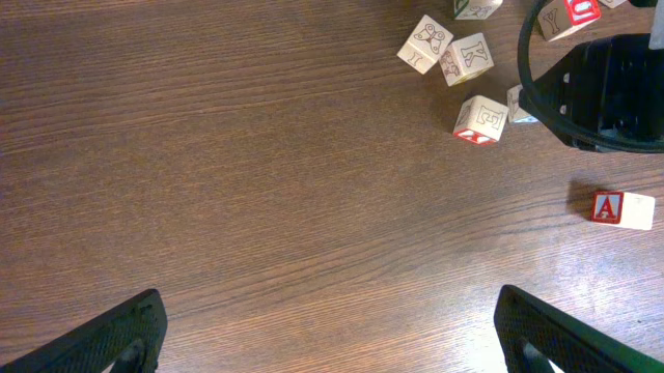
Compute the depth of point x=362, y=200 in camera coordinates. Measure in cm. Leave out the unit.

30.0

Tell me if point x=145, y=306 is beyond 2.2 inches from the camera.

yes

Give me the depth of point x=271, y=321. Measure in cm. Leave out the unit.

28.9

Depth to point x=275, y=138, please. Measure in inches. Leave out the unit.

11.6

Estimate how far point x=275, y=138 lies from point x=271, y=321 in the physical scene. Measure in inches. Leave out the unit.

6.2

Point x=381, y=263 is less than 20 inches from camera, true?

yes

